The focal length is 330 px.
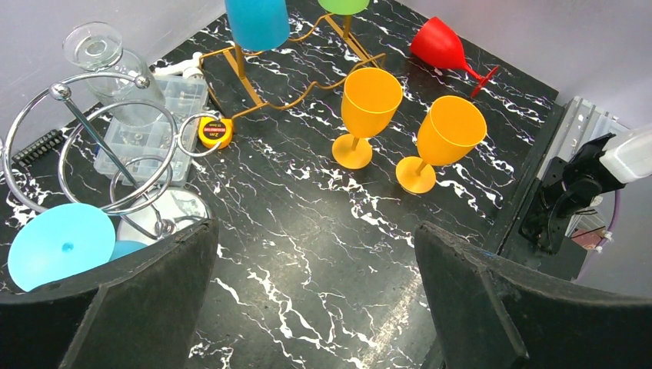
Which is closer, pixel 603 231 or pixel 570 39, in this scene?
pixel 603 231

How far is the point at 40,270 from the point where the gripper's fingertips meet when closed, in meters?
0.240

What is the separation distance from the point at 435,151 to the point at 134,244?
0.403 metres

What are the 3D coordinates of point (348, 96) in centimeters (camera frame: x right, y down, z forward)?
(4.2, -13.3, 48.4)

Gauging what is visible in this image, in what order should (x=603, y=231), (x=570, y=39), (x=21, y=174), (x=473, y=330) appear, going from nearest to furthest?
(x=473, y=330) < (x=21, y=174) < (x=603, y=231) < (x=570, y=39)

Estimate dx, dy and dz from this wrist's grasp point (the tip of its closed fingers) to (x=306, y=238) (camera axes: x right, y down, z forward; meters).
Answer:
(-0.019, 0.064, 0.387)

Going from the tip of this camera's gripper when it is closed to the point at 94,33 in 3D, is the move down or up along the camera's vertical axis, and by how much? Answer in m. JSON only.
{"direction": "up", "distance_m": 0.175}

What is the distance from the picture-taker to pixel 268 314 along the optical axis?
48.2cm

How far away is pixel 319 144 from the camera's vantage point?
0.615m

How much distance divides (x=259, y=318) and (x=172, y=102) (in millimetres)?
391

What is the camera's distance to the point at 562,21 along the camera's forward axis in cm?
63.9

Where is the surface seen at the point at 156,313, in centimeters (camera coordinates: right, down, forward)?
(-4.7, 3.6, 9.5)

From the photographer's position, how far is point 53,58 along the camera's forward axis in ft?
1.644

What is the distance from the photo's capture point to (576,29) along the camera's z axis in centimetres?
63.7

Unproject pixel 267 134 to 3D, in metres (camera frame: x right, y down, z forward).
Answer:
(-0.097, -0.097, 0.611)

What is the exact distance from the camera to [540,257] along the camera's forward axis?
1.850 ft

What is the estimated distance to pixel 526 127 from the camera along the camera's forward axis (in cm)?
68.5

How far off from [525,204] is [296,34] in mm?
581

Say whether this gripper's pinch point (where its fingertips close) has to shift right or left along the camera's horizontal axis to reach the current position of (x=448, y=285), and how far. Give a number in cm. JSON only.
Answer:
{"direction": "right", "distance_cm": 4.6}

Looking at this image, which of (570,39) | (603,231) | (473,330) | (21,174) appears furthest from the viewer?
(570,39)

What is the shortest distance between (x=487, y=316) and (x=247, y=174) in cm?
51.9

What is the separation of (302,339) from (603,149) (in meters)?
0.517

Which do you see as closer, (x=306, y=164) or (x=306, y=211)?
(x=306, y=211)

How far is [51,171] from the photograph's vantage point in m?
0.538

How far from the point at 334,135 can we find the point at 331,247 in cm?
21.6

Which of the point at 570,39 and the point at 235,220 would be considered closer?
the point at 235,220

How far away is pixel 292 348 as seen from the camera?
46.7 cm
